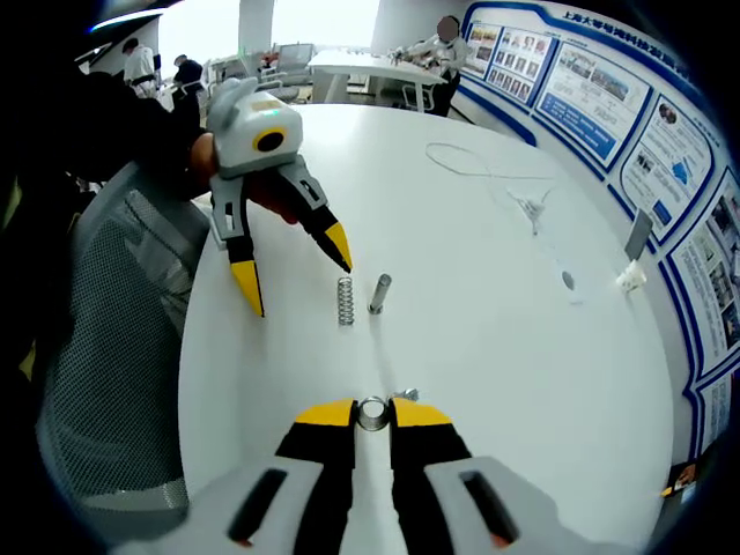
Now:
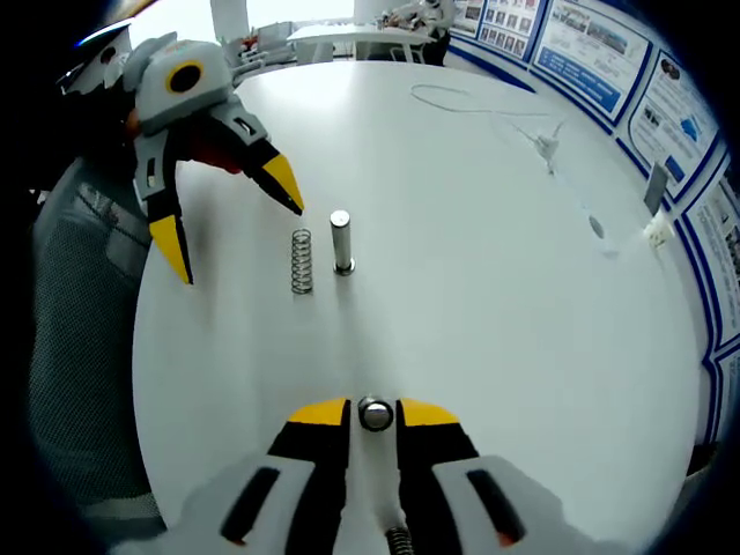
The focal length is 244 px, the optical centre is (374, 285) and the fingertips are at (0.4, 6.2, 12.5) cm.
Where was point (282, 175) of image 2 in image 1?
[339, 240]
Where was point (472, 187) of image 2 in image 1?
[469, 251]
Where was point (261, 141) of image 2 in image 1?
[323, 207]
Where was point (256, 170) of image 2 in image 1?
[317, 231]
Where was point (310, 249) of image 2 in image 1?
[351, 291]
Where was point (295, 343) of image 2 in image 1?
[340, 361]
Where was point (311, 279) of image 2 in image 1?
[353, 314]
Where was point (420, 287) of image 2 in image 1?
[427, 325]
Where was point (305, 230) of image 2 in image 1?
[348, 278]
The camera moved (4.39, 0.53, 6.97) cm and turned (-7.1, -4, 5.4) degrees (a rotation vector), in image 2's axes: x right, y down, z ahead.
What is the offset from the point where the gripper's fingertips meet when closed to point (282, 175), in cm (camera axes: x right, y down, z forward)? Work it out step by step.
Same point in image 1: (339, 240)
Lens distortion: too large to triangulate
Depth ≈ 15.6 cm
Right of the camera ≈ -6.7 cm
Down from the camera ≈ -8.0 cm
Offset = (right, down, depth) - fingertips = (-6.7, -8.0, 15.6) - (0.4, 6.2, 12.5) = (-7.1, -14.2, 3.1) cm
If I closed now, would that point be between the fingertips? no
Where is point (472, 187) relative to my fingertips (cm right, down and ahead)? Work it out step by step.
Same point in image 1: (469, 251)
Lens distortion: too large to triangulate
Depth ≈ 24.3 cm
Right of the camera ≈ 11.1 cm
Down from the camera ≈ -11.0 cm
Offset = (right, down, depth) - fingertips = (11.1, -11.0, 24.3) - (0.4, 6.2, 12.5) = (10.7, -17.2, 11.8) cm
If I closed now, would that point be between the fingertips? no
